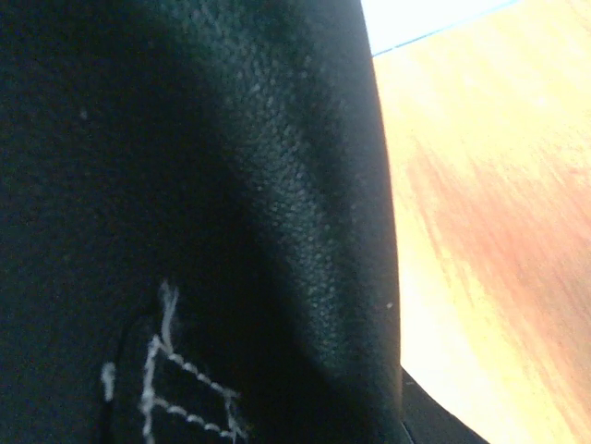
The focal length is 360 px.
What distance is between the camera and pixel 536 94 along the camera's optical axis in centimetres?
43.9

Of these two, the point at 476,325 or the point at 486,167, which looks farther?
the point at 486,167

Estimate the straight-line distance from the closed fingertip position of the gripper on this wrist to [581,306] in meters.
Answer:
0.33

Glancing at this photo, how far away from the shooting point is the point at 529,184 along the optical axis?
15.06 inches

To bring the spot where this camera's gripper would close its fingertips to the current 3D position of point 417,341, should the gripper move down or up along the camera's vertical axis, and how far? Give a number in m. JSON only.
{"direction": "down", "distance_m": 0.081}

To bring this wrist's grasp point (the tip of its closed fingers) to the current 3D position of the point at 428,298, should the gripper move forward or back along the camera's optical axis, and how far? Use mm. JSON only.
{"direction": "forward", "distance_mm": 262}

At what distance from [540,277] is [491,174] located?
0.414 feet

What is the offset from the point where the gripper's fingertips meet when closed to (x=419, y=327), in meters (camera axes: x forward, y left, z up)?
(0.250, -0.120, -0.070)

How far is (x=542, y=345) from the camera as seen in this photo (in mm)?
305

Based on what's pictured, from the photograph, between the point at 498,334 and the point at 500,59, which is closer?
the point at 498,334

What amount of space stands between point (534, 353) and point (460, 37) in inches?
17.85

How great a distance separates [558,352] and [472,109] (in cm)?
29.8

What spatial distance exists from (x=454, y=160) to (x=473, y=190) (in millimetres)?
47

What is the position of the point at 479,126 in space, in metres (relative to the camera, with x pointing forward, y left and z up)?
(0.443, -0.230, 0.114)

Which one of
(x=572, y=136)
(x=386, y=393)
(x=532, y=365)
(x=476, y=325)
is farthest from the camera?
(x=572, y=136)

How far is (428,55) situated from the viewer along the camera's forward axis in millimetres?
540

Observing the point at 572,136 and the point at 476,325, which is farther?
the point at 572,136

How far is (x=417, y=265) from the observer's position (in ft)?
1.24

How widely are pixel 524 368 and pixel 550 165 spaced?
0.22 m

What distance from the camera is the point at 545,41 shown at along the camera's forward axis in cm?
47.9

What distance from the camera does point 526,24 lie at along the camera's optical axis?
506 millimetres

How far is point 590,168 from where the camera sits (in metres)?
0.37

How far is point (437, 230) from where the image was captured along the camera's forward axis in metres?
0.39

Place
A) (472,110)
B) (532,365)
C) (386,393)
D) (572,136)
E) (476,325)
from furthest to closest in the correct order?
1. (472,110)
2. (572,136)
3. (476,325)
4. (532,365)
5. (386,393)

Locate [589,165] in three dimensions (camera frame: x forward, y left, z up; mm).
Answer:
(371, -307, 56)

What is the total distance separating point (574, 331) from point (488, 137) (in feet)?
0.76

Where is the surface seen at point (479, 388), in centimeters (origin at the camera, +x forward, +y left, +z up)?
(30.4, -15.8, -14.2)
